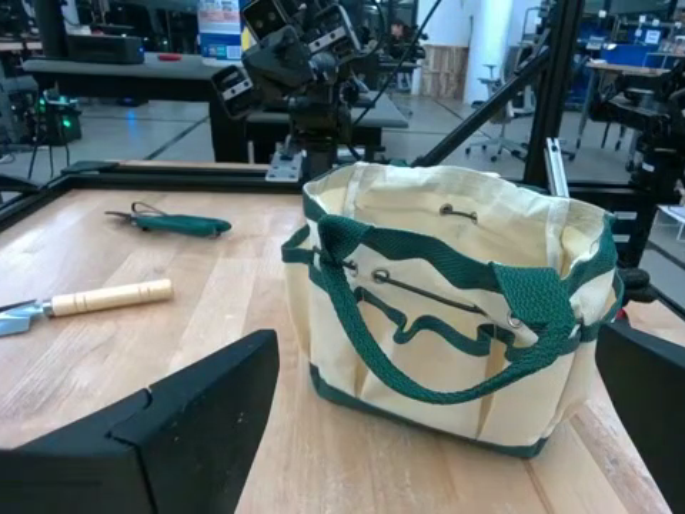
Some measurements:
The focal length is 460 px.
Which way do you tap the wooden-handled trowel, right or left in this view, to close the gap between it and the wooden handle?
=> right
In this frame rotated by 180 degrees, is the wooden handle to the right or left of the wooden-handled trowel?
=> left
